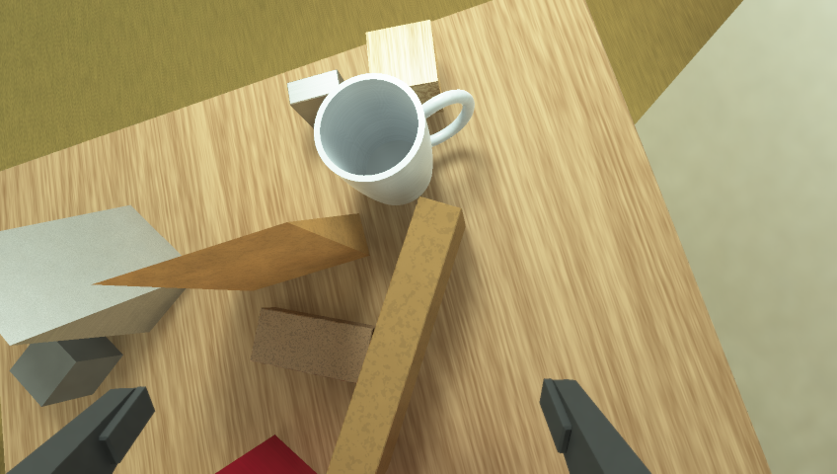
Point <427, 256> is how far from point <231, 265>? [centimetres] 13
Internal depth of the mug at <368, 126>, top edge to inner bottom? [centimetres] 10
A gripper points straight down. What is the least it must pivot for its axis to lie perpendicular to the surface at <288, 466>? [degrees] 90
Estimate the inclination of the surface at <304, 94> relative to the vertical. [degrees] 89
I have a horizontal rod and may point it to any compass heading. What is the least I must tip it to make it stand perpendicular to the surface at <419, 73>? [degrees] 90
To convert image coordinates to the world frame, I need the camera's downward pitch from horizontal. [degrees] 78
